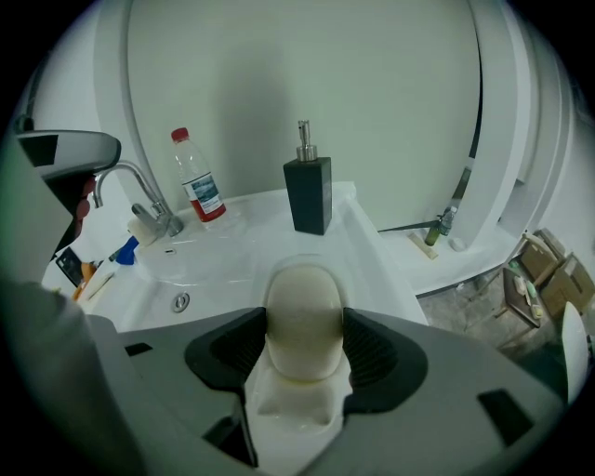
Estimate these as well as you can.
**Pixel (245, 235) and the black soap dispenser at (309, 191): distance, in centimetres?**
18.1cm.

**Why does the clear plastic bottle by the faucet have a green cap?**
The cap on that bottle is actually red, not green.

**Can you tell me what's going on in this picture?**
A gripper holds a pale, soap-like oval object over a white sink, with a faucet, a bottle and a dark pump dispenser behind it and cardboard boxes on the floor to the right.

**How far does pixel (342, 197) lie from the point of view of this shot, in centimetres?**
33.2cm.

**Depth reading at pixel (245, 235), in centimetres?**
31.3cm.

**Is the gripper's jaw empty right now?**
No, it's holding a pale, rounded object.

